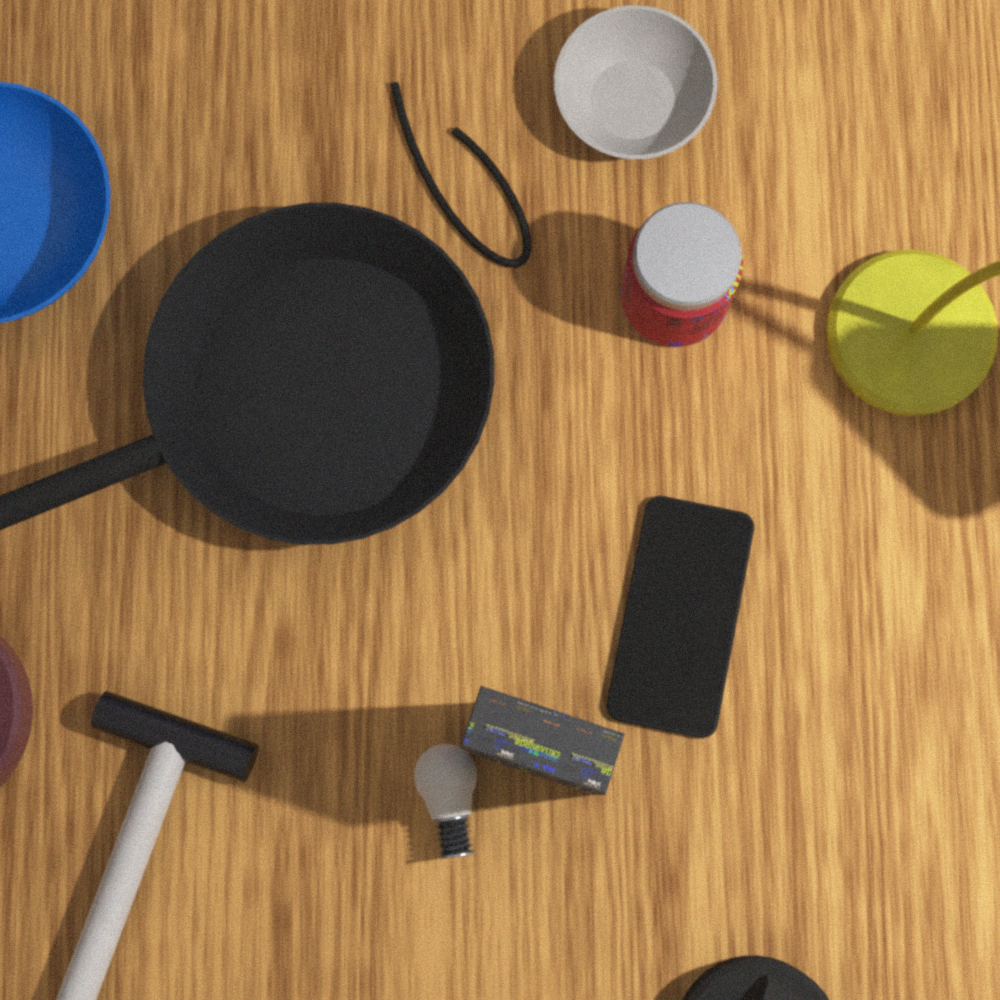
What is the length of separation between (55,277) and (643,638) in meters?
0.485

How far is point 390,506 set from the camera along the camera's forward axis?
1171 mm

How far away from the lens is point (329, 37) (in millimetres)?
1250

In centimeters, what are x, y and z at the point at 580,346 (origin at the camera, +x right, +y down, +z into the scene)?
(5.7, -10.9, 120.8)

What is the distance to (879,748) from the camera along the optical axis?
1.157 meters

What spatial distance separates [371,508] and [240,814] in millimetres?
226

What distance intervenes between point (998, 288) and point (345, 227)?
46.4cm

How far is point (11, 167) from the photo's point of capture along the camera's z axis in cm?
123.1

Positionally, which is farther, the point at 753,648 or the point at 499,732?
the point at 753,648

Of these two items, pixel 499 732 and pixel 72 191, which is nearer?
pixel 499 732

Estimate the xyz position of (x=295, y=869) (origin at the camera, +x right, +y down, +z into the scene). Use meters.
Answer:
(-0.138, 0.248, 1.148)

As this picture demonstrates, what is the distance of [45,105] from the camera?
1.201 meters

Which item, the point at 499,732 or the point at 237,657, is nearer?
the point at 499,732

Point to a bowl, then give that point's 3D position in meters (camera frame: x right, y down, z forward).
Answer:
[635,82], at (0.098, -0.302, 1.237)

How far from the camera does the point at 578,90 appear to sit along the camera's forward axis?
1228mm

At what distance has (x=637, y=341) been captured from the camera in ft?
3.963

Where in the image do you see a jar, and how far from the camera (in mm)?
(681, 274), 1112 mm

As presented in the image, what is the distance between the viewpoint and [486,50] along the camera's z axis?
4.091ft

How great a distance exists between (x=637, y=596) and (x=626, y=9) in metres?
0.417
